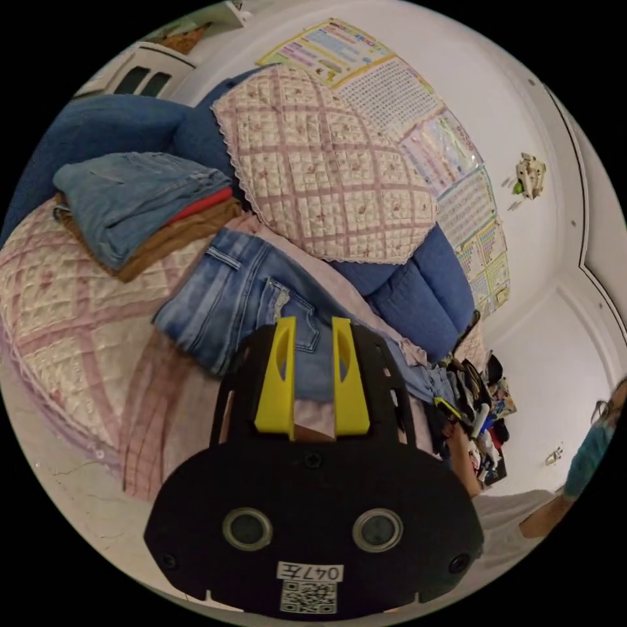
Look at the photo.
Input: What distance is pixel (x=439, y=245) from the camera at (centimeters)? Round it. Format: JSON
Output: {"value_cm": 96}
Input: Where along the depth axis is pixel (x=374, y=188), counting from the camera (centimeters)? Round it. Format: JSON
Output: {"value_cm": 65}
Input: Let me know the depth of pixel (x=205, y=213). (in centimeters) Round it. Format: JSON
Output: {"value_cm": 42}
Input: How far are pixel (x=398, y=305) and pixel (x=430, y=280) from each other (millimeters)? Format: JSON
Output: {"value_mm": 291}
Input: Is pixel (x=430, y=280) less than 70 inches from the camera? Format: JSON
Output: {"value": true}
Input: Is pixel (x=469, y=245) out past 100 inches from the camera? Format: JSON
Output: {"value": false}
